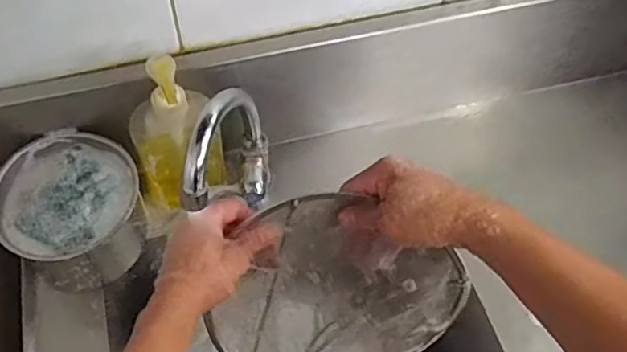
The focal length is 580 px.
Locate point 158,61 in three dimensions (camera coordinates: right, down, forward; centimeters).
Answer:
(-14.7, -10.8, 53.9)

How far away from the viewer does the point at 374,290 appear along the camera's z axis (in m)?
0.567

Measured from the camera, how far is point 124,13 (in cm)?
57.9

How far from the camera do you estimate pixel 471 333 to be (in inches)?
27.08

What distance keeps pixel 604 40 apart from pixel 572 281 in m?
0.573

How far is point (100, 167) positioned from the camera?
621 millimetres

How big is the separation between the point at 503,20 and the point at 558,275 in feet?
1.587

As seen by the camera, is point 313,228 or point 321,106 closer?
point 313,228

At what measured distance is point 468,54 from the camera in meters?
0.835

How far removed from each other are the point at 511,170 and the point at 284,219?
369 millimetres

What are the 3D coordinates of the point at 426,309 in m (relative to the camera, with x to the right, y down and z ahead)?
(0.108, 0.130, 0.581)

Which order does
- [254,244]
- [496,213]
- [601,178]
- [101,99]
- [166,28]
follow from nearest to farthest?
[496,213] < [254,244] < [166,28] < [101,99] < [601,178]

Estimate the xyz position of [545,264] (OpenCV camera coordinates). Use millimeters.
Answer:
(155, 61, 415)

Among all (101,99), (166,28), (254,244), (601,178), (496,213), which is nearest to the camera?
(496,213)

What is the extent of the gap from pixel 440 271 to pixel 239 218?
0.186 metres

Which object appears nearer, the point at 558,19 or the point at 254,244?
the point at 254,244

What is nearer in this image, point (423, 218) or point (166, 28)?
point (423, 218)

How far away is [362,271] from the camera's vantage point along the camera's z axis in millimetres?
558

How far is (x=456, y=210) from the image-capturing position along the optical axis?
45.3 centimetres

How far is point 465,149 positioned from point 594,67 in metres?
0.256

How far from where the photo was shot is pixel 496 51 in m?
0.827

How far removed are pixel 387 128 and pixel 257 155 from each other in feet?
0.639

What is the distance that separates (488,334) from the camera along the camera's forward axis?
0.659 meters
